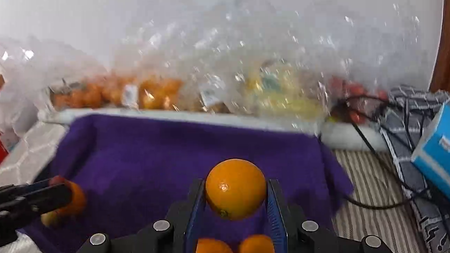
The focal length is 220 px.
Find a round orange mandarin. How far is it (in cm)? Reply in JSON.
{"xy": [236, 193], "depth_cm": 10.3}
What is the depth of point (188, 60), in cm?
33.4
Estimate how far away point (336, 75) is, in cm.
24.6
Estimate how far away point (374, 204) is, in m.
0.18
